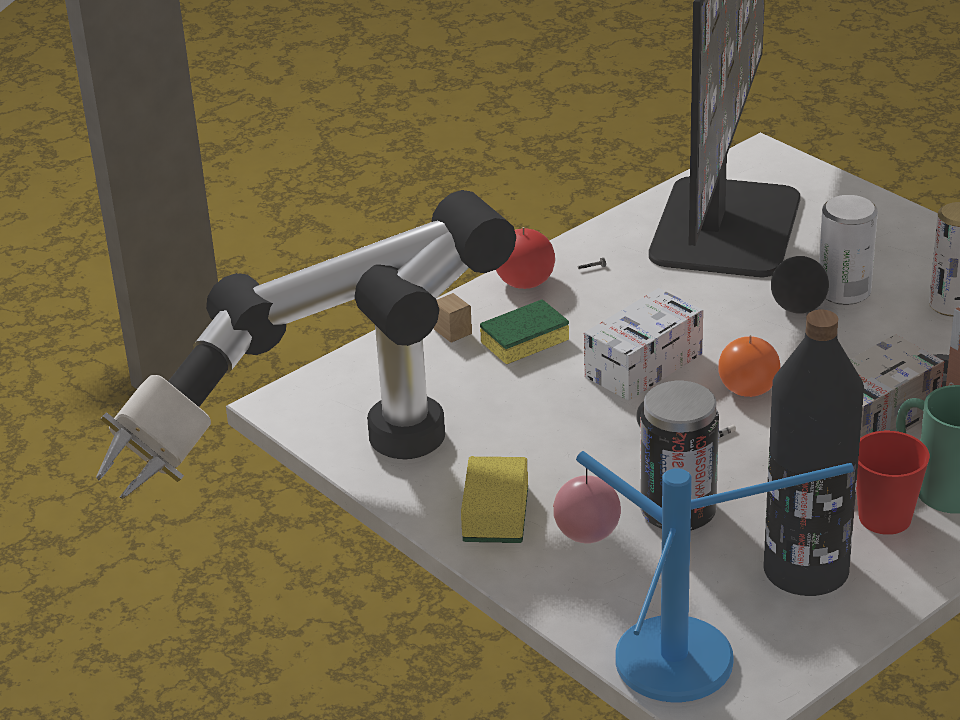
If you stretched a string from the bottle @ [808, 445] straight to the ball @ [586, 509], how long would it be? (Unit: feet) Approx. 0.7 feet.
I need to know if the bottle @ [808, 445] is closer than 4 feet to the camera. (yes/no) No.
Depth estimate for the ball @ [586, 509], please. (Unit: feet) Approx. 6.5 feet.
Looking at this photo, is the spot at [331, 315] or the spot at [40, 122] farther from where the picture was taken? The spot at [40, 122].
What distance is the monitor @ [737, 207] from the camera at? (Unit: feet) Approx. 8.9 feet.
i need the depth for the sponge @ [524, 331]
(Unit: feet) Approx. 8.0 feet.
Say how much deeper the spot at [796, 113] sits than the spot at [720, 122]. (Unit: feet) Approx. 6.9 feet.
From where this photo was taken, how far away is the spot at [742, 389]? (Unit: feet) Approx. 7.7 feet.
